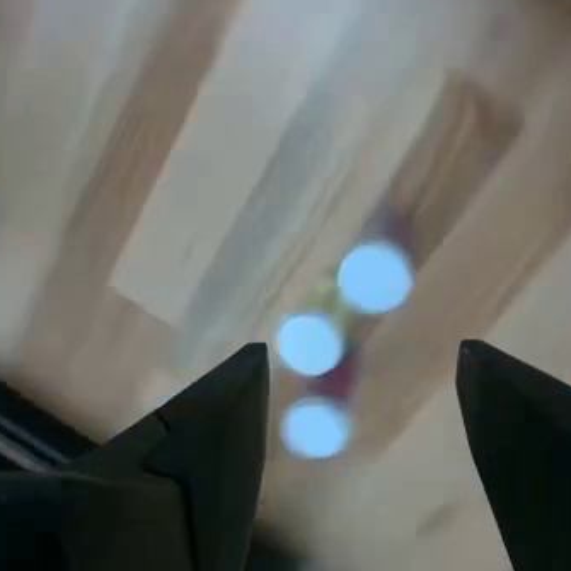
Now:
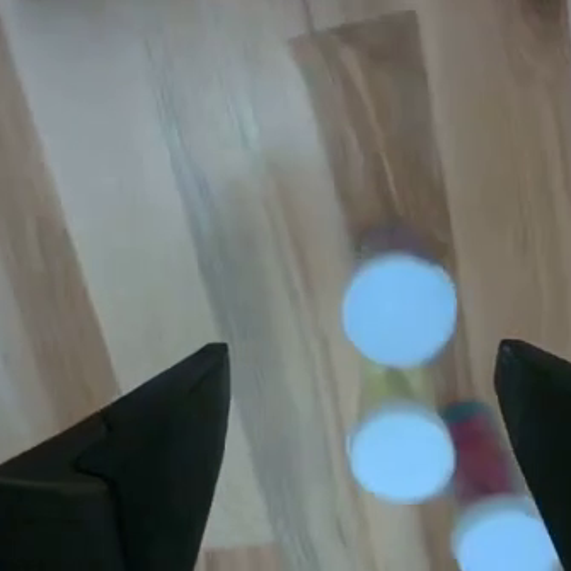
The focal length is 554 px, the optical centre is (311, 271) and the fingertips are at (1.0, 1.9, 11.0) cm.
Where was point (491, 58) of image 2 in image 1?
[540, 189]
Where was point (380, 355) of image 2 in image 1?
[345, 295]
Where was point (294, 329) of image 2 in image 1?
[302, 219]
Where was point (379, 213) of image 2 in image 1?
[405, 208]
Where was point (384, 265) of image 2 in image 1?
[388, 253]
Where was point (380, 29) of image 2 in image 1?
[502, 115]
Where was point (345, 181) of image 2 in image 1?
[404, 175]
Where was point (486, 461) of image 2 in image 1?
[342, 381]
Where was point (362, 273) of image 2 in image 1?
[368, 245]
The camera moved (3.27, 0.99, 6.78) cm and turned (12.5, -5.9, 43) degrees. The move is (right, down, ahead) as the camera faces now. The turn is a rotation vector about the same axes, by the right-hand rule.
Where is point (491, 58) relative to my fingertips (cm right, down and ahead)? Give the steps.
In image 1: (540, 189)
Lens distortion: small
Without the rotation = (540, 189) rotated by (-12.5, 5.9, -43) degrees = (517, 144)
Shift in y = 144 - 58 = 86 px
Pixels from centre = 144 - 271 = -127 px
Depth = (focal length * move down - pixels from centre * move ahead) / shift = (554 * 0.99 - (-127) * 6.78) / 86 = (548.46 - (-861.06)) / 86 = 1409.52 / 86 = 16.4 cm
Right of the camera = (x - centre x) * depth / focal length = (491 - 311) * 16.4 / 554 = 5.3 cm
Down from the camera = (y - centre y) * depth / focal length = (58 - 271) * 16.4 / 554 = -6.3 cm
From the fingertips = (right, down, depth) - fingertips = (5.3, -6.3, 16.4) - (1.0, 1.9, 11.0) = (4.3, -8.2, 5.4) cm
Would closing now pinch that exact spot? no
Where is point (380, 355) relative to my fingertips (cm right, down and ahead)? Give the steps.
In image 1: (345, 295)
Lens distortion: small
Without the rotation = (345, 295) rotated by (-12.5, 5.9, -43) degrees = (451, 356)
Shift in x = 451 - 380 = 71 px
Pixels from centre = 451 - 311 = 140 px
Depth = (focal length * move right - pixels from centre * move ahead) / shift = (554 * 3.27 - 140 * 6.78) / 71 = (1811.58 - 949.2) / 71 = 862.38 / 71 = 12.1 cm
Right of the camera = (x - centre x) * depth / focal length = (380 - 311) * 12.1 / 554 = 1.5 cm
Down from the camera = (y - centre y) * depth / focal length = (355 - 271) * 12.1 / 554 = 1.8 cm
From the fingertips = (right, down, depth) - fingertips = (1.5, 1.8, 12.1) - (1.0, 1.9, 11.0) = (0.5, -0.1, 1.1) cm
Would closing now pinch that exact spot? maybe
